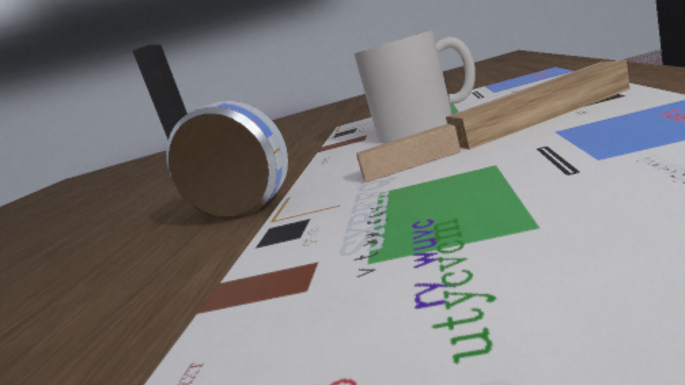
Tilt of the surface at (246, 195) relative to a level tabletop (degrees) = 90
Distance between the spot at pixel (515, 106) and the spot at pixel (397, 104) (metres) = 0.111
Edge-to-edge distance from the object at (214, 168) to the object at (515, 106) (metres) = 0.126
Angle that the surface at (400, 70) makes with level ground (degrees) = 90
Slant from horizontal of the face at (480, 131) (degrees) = 90
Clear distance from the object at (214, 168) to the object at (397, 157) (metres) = 0.052
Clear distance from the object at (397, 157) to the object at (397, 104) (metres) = 0.074
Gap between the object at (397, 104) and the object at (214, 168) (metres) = 0.121
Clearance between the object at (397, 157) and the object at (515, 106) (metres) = 0.004
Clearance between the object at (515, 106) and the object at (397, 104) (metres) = 0.062
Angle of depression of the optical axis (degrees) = 16
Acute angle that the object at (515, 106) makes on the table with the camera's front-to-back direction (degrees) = 78
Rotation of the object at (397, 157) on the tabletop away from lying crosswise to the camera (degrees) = 8
